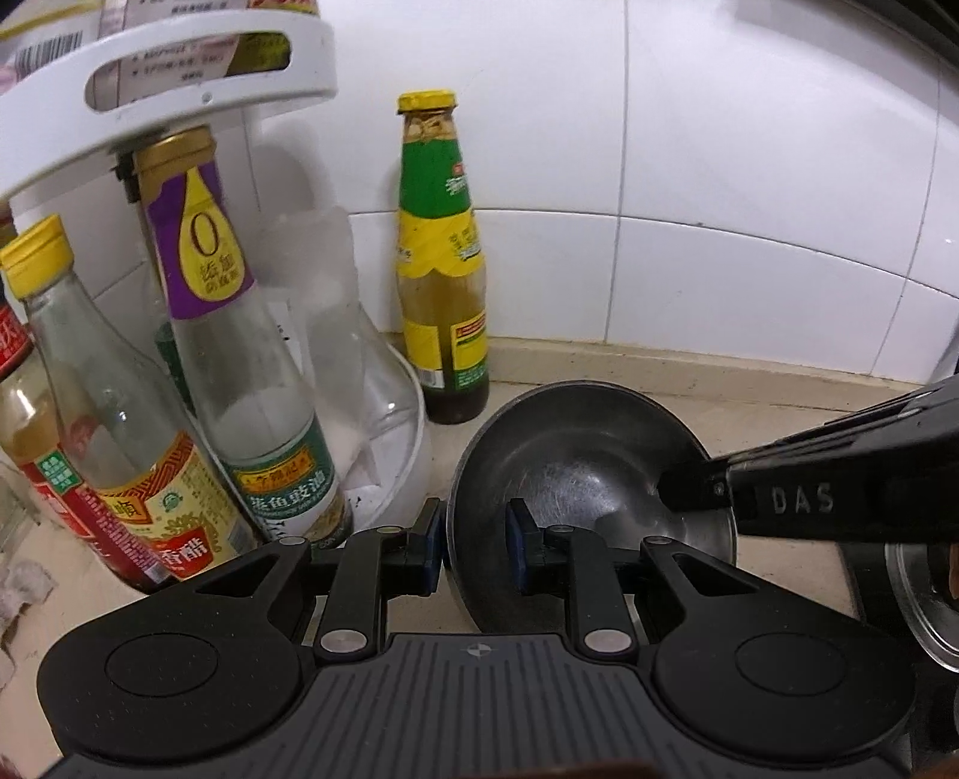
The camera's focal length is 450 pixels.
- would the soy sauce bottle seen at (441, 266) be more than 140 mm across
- nope
